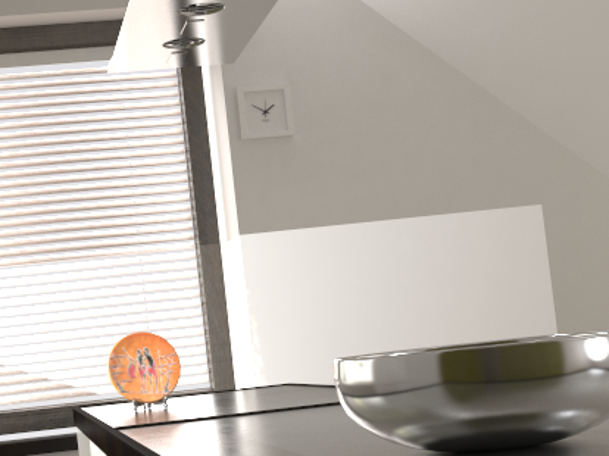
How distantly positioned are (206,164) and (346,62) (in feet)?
2.02

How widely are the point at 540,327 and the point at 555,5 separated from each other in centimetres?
115

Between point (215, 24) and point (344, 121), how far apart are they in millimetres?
1675

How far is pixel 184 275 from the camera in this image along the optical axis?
474cm

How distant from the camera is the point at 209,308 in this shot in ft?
15.5

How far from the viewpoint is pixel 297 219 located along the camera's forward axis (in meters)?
4.54

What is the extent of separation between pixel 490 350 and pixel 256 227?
10.9 feet

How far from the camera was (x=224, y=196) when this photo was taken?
15.5 ft

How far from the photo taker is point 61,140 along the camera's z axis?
4705mm

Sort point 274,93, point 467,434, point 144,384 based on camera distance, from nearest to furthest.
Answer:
point 467,434 → point 144,384 → point 274,93

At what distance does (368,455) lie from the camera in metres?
1.37

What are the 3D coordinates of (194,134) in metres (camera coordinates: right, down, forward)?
(-0.40, -0.34, 4.77)

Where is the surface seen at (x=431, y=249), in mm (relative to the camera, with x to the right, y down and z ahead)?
(442, 78, 4634)

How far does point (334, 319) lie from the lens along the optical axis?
453 cm

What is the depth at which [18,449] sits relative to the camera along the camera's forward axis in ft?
14.1

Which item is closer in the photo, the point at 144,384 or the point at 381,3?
the point at 144,384

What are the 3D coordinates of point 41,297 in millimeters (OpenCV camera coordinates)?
(-943, 249, 4628)

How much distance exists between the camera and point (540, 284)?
4.71m

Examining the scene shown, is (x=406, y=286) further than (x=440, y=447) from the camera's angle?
Yes

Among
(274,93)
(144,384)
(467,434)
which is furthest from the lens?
(274,93)

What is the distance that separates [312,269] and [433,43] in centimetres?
91

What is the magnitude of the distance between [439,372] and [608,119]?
12.4ft

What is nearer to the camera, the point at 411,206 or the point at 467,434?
the point at 467,434
